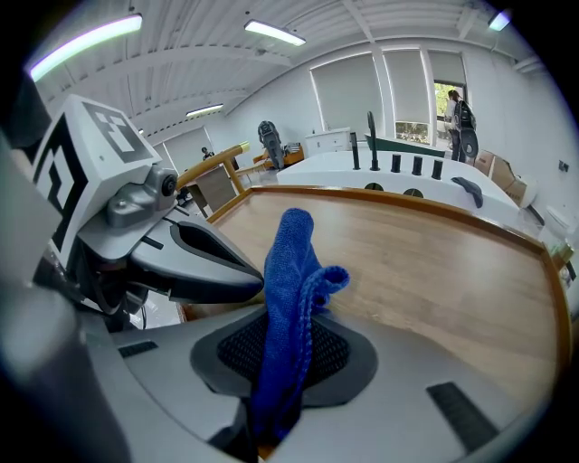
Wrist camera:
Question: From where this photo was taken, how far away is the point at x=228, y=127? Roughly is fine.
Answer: It's roughly 4.1 m from the lens.

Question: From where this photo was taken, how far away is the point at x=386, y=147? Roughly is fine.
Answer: It's roughly 1.4 m from the lens.

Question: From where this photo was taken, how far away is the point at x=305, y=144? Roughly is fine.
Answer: It's roughly 3.3 m from the lens.

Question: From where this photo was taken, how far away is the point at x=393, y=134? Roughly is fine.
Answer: It's roughly 2.1 m from the lens.

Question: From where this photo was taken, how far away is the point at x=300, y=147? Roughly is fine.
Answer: It's roughly 3.4 m from the lens.

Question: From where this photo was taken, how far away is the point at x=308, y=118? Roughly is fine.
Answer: It's roughly 2.8 m from the lens.

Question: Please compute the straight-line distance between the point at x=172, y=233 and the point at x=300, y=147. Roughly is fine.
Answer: roughly 4.2 m

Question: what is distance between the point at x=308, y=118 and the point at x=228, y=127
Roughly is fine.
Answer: That's roughly 3.3 m.

